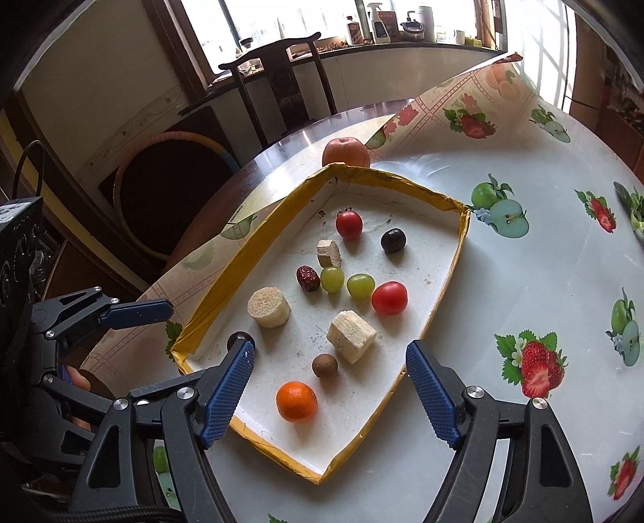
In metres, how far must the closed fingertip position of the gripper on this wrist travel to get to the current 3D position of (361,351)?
0.069

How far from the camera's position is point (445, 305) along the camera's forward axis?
22.0 centimetres

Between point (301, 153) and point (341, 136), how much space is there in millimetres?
102

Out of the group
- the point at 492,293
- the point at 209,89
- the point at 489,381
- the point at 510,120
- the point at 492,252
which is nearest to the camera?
the point at 489,381

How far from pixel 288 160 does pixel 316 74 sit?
771 mm

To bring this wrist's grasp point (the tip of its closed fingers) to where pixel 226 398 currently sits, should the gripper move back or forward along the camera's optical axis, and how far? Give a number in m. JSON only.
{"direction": "back", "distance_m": 0.049}

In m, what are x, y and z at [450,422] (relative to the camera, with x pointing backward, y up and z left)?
(-0.064, -0.048, -0.040)

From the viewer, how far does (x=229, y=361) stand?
9.4 cm

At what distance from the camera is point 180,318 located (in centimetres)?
26.4

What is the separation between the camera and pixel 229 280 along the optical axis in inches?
9.60

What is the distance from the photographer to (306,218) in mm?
304

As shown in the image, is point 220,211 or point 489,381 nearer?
point 489,381

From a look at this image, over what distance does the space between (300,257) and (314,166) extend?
0.251 m

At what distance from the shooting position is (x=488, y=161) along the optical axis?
279 millimetres

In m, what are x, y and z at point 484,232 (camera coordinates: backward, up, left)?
(-0.249, 0.053, -0.185)

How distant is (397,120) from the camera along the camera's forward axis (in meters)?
0.326

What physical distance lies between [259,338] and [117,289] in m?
1.214

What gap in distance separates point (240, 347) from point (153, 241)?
1595 mm

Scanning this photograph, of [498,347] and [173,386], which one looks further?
[498,347]

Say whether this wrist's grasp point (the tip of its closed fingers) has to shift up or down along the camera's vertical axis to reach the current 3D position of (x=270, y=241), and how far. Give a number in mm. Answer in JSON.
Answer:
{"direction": "up", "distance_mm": 77}

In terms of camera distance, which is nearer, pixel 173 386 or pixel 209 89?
pixel 173 386

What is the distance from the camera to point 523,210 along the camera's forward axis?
0.776ft

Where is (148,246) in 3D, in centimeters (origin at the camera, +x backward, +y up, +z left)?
(-127.7, 19.9, 115.4)

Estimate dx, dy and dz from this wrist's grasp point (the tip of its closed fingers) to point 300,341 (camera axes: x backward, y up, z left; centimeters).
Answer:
(-10.0, -2.5, 2.8)

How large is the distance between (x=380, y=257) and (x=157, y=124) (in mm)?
1258

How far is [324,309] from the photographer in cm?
24.3

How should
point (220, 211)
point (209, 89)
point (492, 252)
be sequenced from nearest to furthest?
point (492, 252)
point (220, 211)
point (209, 89)
